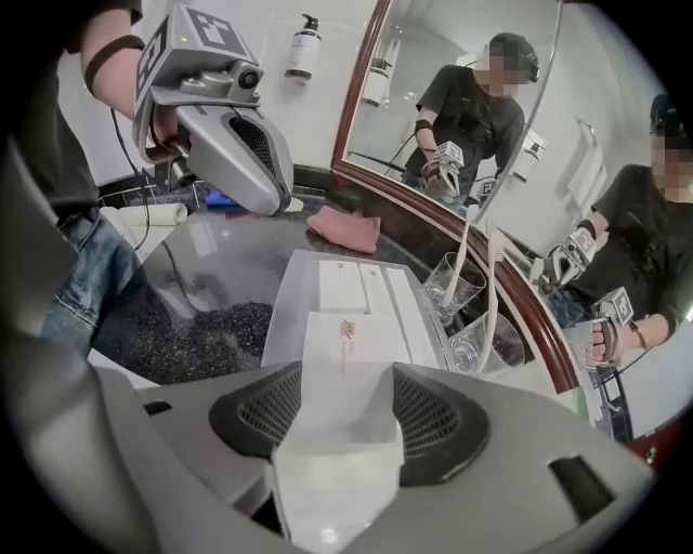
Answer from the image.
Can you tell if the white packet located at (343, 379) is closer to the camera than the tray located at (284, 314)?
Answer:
yes
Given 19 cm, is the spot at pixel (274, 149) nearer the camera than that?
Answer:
yes
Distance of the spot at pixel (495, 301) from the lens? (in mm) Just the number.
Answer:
154
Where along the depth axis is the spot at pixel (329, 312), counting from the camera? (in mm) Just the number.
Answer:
164
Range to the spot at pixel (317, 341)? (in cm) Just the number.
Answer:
11.5
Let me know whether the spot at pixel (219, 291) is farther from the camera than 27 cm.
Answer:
no
